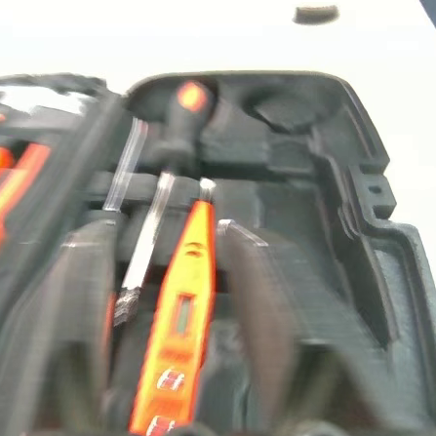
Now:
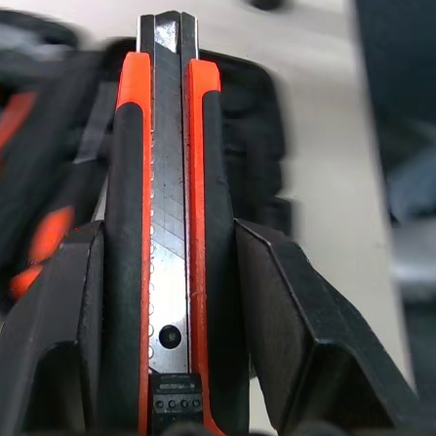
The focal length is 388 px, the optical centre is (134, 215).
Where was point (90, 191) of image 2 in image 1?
[117, 246]
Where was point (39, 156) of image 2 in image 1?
[51, 211]
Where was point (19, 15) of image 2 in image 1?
[41, 75]
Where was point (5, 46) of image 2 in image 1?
[25, 106]
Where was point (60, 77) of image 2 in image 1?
[81, 124]
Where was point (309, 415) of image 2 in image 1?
on the gripper
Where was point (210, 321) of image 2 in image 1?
moved
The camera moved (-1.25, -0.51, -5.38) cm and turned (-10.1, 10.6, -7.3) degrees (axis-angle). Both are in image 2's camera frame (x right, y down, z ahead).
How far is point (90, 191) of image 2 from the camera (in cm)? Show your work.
In image 1: (117, 246)
Lens distortion: small
With the camera's turn undone = (117, 246) rotated by (10.1, -10.6, 7.3) degrees = (44, 170)
Shift in x = 44 - 90 = -46 px
Pixels from centre = 44 - 134 = -90 px
Depth = (focal length · move right - pixels from centre · move ahead) / shift = (388 · (-1.25) - (-90) · (-5.38)) / (-46) = (-485 - 484.2) / (-46) = -969.2 / (-46) = 21.1 cm
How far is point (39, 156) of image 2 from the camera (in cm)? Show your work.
In image 1: (51, 211)
Lens distortion: small
With the camera's turn undone = (51, 211) rotated by (10.1, -10.6, 7.3) degrees = (-25, 123)
Shift in x = -25 - 39 = -64 px
Pixels from centre = -25 - 134 = -159 px
Depth = (focal length · move right - pixels from centre · move ahead) / shift = (388 · (-1.25) - (-159) · (-5.38)) / (-64) = (-485 - 855.42) / (-64) = -1340.42 / (-64) = 20.9 cm
